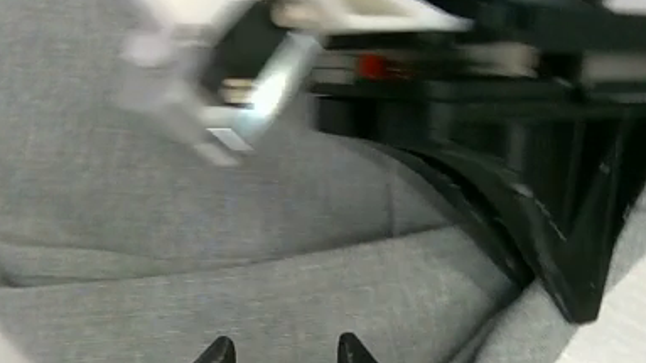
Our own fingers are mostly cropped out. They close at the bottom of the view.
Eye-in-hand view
Relative to the gripper, is the cloth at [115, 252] on the left? Reply YES or NO.
Answer: YES.
Along the approach direction, how far is the cloth past the fingertips? In inches, please. Roughly is fine.
Answer: 3 inches.
